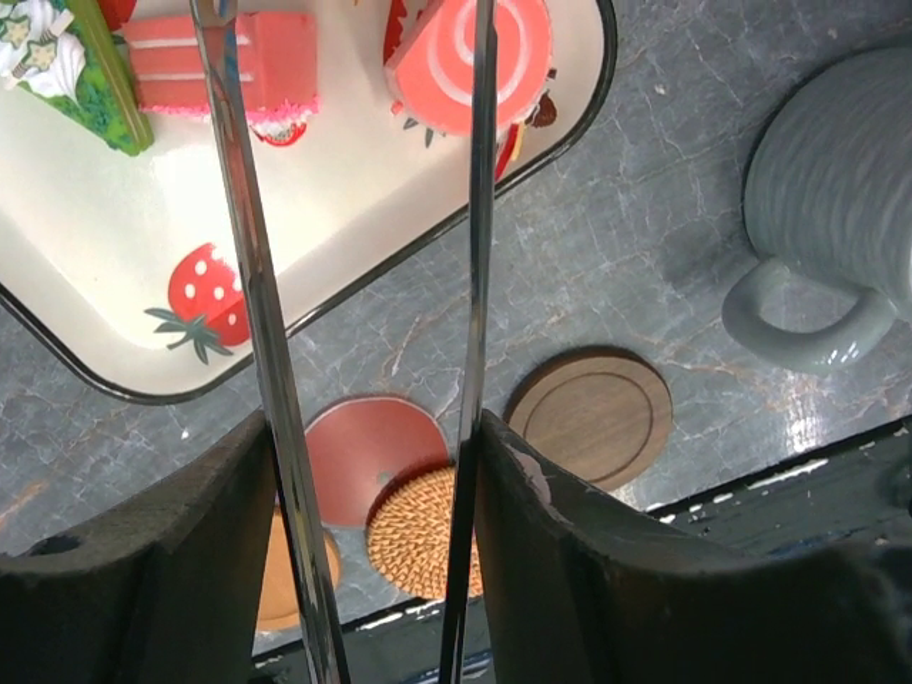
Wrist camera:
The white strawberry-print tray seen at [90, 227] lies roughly 175 mm from the fingertips.
